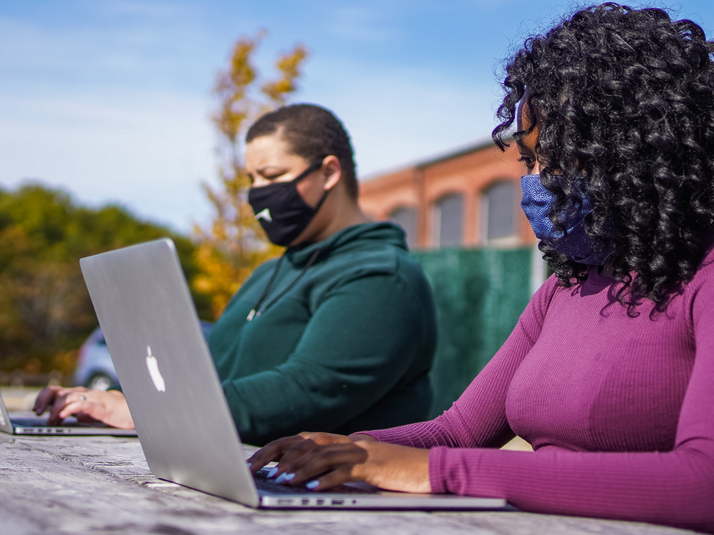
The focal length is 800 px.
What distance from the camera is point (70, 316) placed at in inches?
1255

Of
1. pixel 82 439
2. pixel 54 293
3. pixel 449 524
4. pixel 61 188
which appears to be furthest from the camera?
pixel 61 188

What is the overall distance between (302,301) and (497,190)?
17614 mm

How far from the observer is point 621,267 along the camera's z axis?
1517 millimetres

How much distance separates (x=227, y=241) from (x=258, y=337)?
6.43 meters

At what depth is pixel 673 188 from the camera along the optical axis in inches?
55.5

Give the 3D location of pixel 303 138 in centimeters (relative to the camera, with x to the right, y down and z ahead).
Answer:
(-20, -48, 300)

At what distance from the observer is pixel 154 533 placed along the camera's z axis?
0.91 meters

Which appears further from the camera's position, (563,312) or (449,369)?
(449,369)

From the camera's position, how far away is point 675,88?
147 centimetres

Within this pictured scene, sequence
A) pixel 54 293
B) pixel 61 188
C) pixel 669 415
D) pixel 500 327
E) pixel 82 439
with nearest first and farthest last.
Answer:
1. pixel 669 415
2. pixel 82 439
3. pixel 500 327
4. pixel 54 293
5. pixel 61 188

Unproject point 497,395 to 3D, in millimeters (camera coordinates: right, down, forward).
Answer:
(307, 280, 1752)

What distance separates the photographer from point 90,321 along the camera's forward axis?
33.2 meters

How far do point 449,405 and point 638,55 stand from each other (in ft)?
21.4

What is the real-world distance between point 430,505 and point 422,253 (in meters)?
8.29

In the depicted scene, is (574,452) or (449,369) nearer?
(574,452)

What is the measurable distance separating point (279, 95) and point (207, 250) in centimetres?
190

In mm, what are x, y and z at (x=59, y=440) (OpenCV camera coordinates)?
(-758, 441, 2055)

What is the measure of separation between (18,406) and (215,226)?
14.8 feet

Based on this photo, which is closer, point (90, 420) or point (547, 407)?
point (547, 407)

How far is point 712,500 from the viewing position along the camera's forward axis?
1.11 m

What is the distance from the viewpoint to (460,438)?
1.75 metres

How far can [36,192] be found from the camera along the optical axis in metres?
47.6
